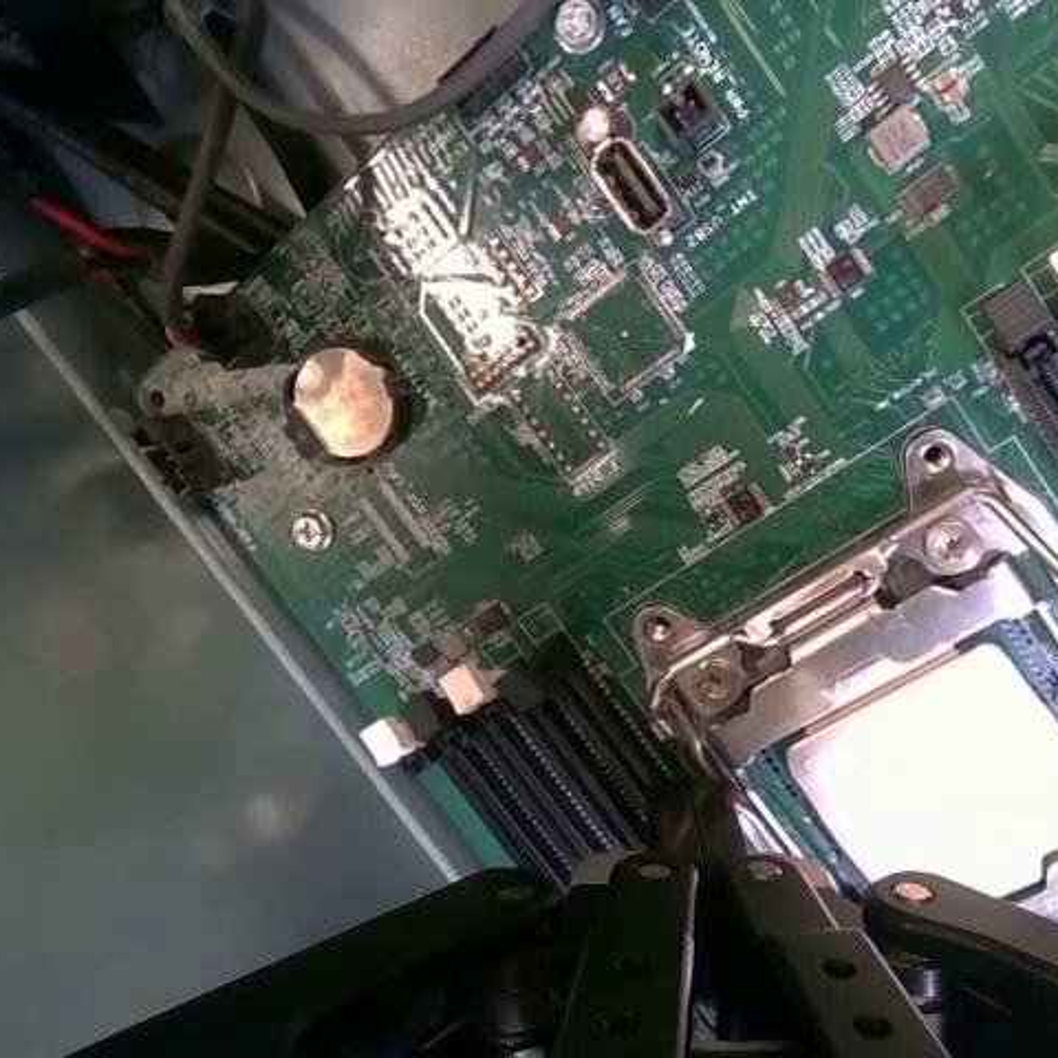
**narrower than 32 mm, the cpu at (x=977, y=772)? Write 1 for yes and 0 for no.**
0

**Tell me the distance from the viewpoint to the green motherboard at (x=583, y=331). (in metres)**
0.149 m

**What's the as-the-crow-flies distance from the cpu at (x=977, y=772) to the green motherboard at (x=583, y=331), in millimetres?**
101 mm

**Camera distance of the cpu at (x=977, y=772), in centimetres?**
14.7 cm

